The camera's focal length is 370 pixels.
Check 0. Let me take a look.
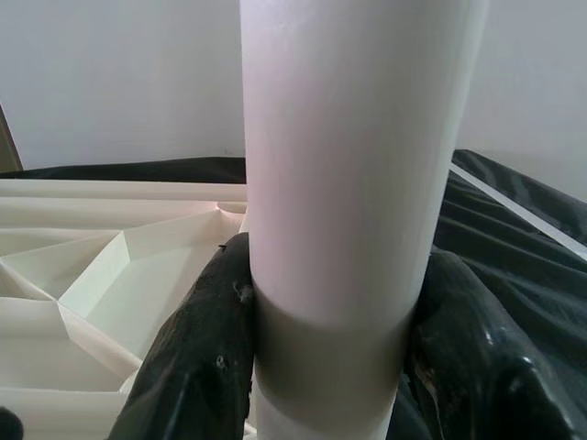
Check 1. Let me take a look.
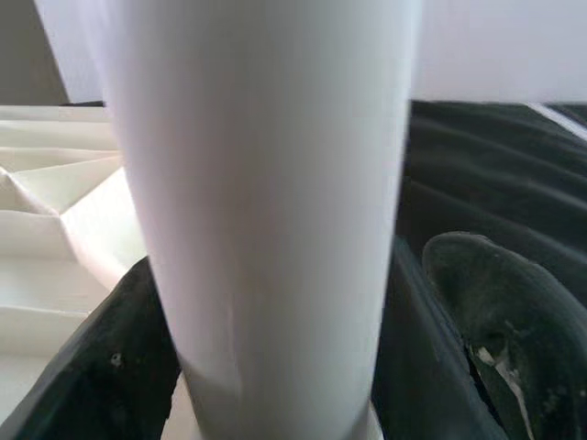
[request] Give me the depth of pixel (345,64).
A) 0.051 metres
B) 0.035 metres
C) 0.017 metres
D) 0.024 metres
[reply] A) 0.051 metres
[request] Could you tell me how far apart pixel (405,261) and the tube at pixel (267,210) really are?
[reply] 0.030 metres.
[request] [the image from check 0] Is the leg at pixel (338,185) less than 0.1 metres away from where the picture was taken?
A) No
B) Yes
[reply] B) Yes
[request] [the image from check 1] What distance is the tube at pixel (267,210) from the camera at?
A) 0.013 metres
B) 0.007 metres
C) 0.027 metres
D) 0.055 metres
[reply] D) 0.055 metres
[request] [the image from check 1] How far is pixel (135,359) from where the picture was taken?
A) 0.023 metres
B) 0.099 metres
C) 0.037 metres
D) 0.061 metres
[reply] D) 0.061 metres
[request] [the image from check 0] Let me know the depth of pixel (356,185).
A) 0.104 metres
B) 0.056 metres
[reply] B) 0.056 metres
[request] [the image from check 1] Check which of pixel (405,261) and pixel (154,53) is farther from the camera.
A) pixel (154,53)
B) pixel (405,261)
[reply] B) pixel (405,261)
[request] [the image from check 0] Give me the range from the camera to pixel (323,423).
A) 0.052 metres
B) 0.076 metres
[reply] B) 0.076 metres
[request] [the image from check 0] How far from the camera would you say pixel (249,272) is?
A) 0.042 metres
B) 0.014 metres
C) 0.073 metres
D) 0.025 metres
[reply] C) 0.073 metres
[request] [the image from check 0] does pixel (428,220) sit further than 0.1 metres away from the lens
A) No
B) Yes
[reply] A) No
